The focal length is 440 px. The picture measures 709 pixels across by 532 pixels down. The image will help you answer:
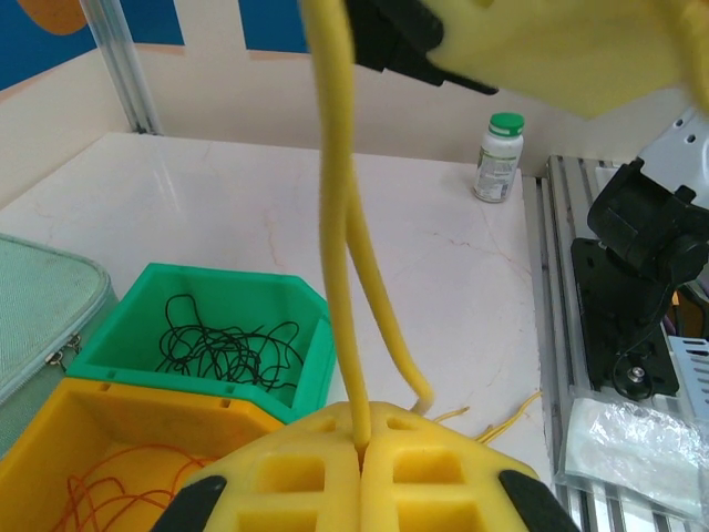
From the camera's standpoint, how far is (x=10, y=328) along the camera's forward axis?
12.88 inches

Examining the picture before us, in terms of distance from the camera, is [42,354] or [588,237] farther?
[588,237]

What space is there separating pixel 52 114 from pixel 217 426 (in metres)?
0.616

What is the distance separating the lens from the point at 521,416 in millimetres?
360

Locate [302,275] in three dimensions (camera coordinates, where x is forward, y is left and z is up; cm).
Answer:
(49.0, 5.9, -1.1)

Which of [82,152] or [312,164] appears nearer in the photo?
[312,164]

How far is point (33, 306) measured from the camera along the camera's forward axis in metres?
0.341

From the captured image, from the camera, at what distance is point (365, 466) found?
0.066 metres

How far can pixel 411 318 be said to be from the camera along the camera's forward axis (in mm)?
440

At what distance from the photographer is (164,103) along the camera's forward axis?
2.610ft

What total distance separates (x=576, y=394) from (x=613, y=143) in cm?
44.2

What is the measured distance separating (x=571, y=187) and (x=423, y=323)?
0.337m

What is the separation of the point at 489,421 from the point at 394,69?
314mm

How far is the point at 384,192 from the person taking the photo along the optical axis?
1.989 ft

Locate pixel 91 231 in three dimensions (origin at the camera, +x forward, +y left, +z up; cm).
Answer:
(55.5, 33.9, 4.4)

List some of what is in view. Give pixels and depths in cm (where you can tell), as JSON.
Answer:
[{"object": "green bin", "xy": [316, 367], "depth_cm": 35.1}, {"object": "white bottle", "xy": [499, 155], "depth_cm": 53.7}, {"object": "yellow cable", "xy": [335, 222]}, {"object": "yellow bin", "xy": [67, 416], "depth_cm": 29.6}]

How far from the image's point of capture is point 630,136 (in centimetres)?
63.0

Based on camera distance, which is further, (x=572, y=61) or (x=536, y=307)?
(x=536, y=307)
